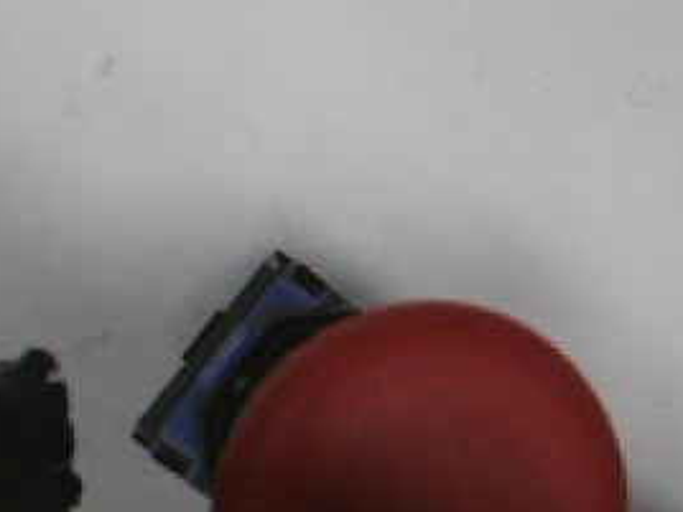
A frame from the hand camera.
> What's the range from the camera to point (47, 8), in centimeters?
approx. 18.2 centimeters
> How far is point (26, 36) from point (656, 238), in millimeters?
approx. 102 millimeters
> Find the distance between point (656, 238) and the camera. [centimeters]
approx. 20.2 centimeters
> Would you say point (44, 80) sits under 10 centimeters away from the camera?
no
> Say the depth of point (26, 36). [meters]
approx. 0.182 meters
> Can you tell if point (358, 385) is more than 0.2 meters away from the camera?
no
